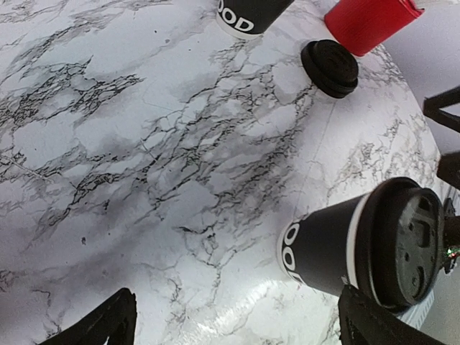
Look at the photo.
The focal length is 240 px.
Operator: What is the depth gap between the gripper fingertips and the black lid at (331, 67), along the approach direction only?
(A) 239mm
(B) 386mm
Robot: A
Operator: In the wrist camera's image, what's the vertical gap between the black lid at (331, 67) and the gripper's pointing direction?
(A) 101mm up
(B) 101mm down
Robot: A
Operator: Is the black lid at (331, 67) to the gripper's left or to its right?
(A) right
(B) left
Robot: A
